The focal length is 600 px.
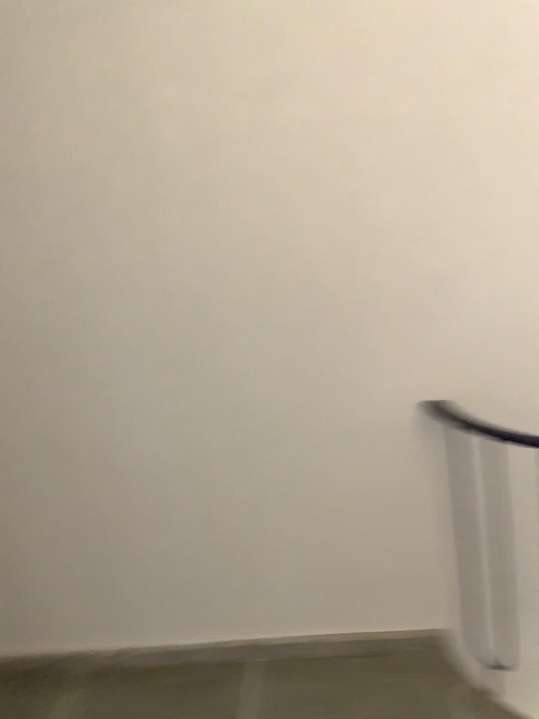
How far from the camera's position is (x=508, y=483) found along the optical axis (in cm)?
198

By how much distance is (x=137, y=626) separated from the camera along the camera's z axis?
2256mm

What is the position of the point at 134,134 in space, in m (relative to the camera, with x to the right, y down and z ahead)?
(-0.40, -0.65, 1.81)

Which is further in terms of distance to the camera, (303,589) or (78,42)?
(303,589)

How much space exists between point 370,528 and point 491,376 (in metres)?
0.66

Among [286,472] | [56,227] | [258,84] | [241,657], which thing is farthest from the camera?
[241,657]

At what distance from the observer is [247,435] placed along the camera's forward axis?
2.02 metres

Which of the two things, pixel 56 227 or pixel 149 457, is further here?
pixel 149 457

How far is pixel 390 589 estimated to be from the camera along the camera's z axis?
6.95 feet

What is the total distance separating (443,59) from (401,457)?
3.98 ft

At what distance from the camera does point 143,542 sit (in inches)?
85.3

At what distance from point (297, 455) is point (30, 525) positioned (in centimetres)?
102

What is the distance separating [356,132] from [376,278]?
432 mm

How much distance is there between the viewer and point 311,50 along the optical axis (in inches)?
67.0

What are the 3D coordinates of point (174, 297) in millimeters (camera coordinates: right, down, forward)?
(-302, -173, 1925)

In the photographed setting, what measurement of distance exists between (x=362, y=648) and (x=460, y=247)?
1.44 meters

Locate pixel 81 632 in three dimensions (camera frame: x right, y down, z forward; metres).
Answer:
(-0.71, 1.07, 2.28)

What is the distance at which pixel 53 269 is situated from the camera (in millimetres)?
1938

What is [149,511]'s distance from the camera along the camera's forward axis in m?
2.13

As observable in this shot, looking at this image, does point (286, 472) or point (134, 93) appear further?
point (286, 472)

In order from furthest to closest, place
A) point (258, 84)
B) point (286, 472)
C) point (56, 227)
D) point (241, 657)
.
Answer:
point (241, 657)
point (286, 472)
point (56, 227)
point (258, 84)

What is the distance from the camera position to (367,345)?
1.90 metres

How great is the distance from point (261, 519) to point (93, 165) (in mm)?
1294
